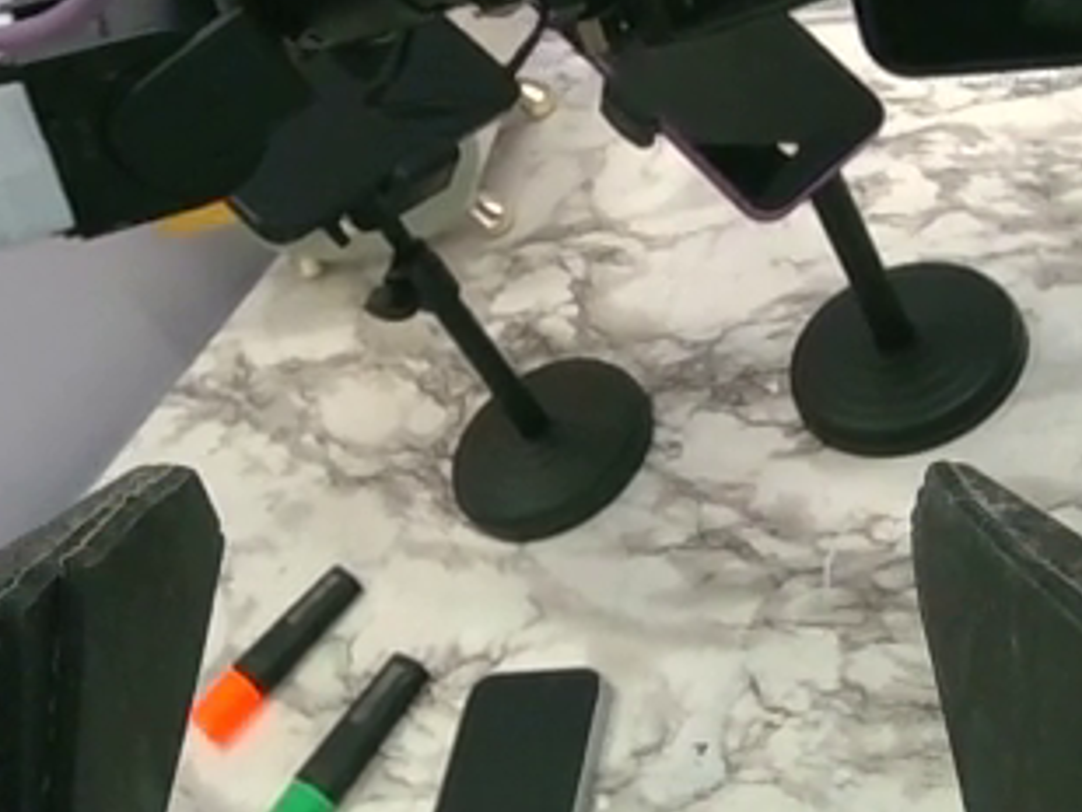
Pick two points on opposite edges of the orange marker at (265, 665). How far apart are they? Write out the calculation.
Actual size ~ 10.3 cm
Endpoints: (202, 729), (353, 578)
Apparent size = sqrt((353 - 202)**2 + (729 - 578)**2) = 214 px
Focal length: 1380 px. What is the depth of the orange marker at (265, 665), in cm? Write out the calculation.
Distance from the camera = focal length * actual size / apparent size = 1380 * 10.3 / 214 = 66.4 cm
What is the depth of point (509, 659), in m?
0.635
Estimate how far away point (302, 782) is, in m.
0.617
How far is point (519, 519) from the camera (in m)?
0.678
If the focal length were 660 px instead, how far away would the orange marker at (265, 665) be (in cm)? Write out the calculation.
Distance from the camera = focal length * actual size / apparent size = 660 * 10.3 / 214 = 31.8 cm
